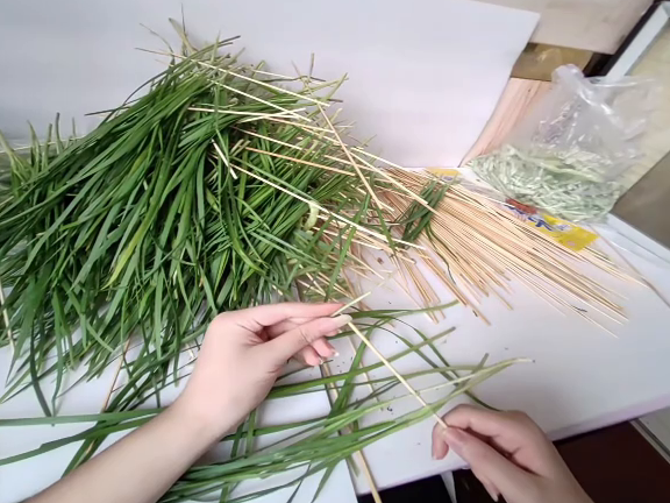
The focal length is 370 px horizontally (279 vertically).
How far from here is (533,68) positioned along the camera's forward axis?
1.969ft

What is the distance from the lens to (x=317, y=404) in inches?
12.70

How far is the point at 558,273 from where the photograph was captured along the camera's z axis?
0.51 m

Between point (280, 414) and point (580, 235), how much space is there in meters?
0.55

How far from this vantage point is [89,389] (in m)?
0.31

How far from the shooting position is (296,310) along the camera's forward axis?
11.08 inches

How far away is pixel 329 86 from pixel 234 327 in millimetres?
384

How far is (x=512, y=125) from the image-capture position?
692 mm

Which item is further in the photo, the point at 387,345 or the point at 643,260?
the point at 643,260

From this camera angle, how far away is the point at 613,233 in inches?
24.49

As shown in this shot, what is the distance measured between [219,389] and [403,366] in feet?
0.60

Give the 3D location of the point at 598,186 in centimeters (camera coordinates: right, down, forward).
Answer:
(45.9, -15.1, 62.1)

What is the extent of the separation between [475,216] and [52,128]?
0.60 meters

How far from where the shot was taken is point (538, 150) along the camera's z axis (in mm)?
602

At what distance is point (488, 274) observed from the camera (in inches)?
19.15

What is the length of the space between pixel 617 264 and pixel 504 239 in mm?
174

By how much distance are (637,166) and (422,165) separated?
0.37 m

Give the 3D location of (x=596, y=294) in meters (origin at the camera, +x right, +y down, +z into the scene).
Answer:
(0.339, 0.071, 0.485)

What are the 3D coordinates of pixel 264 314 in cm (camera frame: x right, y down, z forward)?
(-4.9, 5.7, 27.3)
